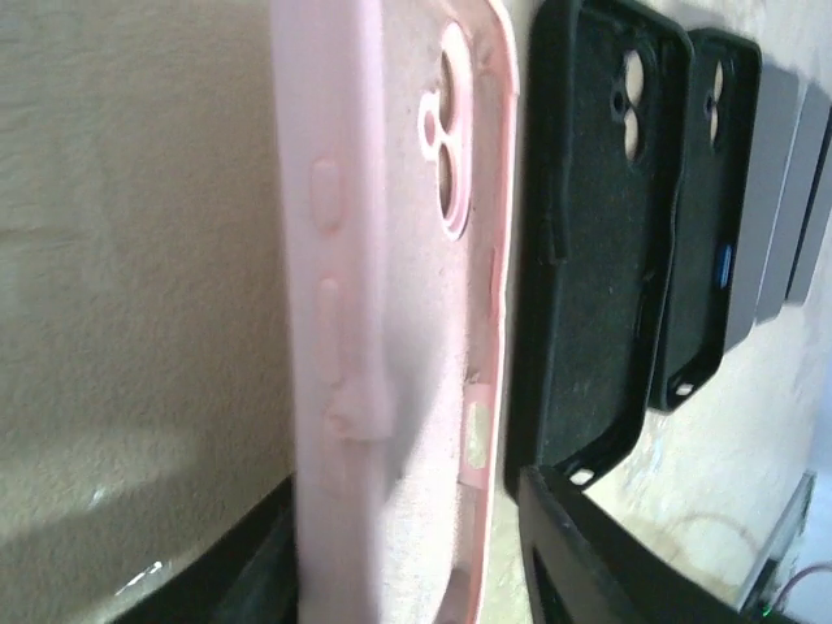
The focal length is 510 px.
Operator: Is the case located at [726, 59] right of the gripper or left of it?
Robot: right
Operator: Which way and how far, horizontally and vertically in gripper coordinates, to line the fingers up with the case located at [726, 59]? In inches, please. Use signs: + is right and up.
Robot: 5, 3
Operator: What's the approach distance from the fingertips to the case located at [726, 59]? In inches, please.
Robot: 7
